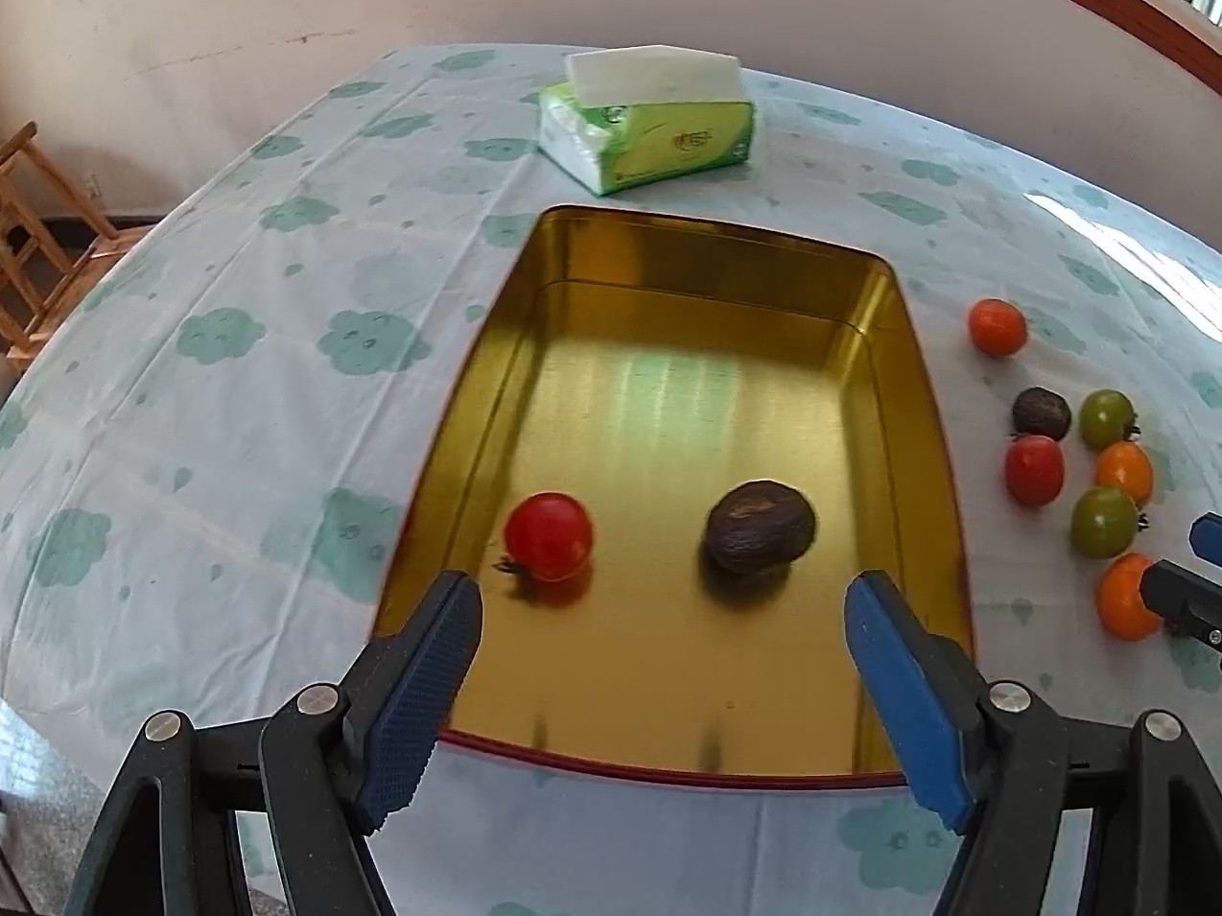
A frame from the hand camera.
To get to the red tomato at (x=550, y=536), must the gold tin at (x=935, y=443) move right or left in the picture?
left
Compared to the red tomato at (x=550, y=536), does the dark brown fruit at (x=761, y=527) lie to the left or the right in this wrist-camera image?
right
Based on the photo, is the dark brown fruit at (x=761, y=527) too wide to grip with fingers that open to 8 cm? Write 1 for yes and 0 for no.
0
